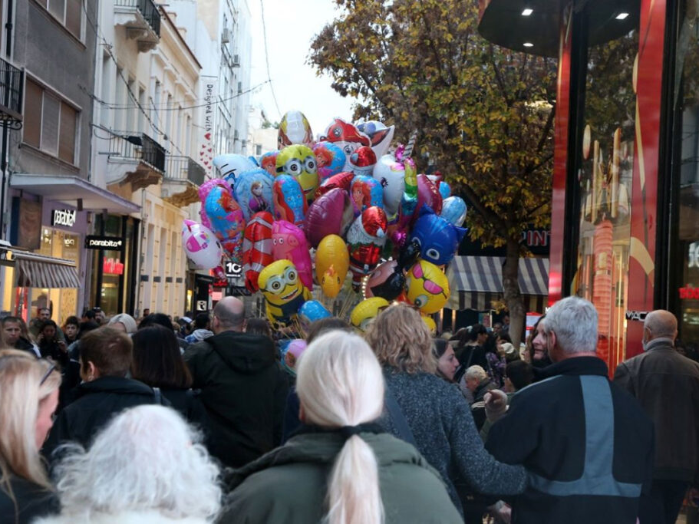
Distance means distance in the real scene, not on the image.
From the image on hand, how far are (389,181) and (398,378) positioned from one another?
858 cm

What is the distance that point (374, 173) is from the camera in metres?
13.6

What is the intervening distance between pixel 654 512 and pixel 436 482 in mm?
4465

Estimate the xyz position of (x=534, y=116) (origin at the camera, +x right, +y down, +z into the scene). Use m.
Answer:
(3.99, -3.14, 24.00)

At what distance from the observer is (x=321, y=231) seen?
1296 centimetres

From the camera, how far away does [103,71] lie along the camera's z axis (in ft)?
91.4

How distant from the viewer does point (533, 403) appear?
4.73 m

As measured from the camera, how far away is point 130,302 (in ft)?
104

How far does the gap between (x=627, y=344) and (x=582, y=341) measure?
587cm

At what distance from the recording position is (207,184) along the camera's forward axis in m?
14.7

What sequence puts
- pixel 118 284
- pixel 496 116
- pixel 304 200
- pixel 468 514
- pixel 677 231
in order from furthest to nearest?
pixel 118 284, pixel 496 116, pixel 304 200, pixel 677 231, pixel 468 514

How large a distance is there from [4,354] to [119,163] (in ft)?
81.1

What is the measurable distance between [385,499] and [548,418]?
1795mm

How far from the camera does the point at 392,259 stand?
45.4 feet

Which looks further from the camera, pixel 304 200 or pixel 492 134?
pixel 492 134

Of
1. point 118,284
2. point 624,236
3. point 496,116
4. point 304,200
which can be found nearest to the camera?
point 624,236

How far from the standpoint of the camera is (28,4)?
68.9ft

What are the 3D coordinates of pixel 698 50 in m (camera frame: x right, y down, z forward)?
(2.81, -1.71, 8.95)

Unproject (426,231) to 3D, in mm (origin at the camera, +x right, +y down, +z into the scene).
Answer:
(931, -369, 13388)

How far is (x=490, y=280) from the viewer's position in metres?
28.5

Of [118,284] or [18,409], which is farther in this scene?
[118,284]

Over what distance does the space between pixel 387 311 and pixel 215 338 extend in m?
2.36

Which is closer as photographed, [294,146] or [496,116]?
[294,146]
